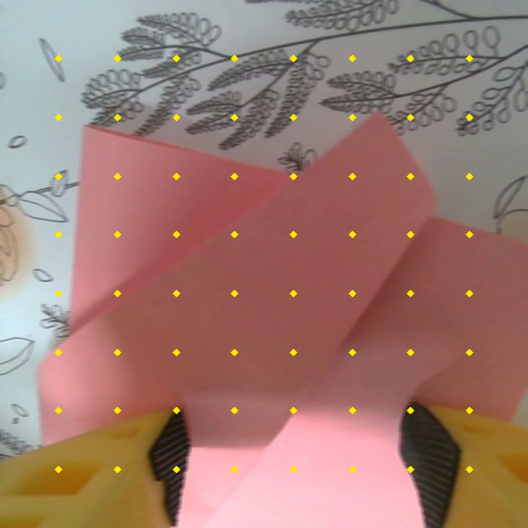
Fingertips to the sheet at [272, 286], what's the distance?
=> 3.4 centimetres.
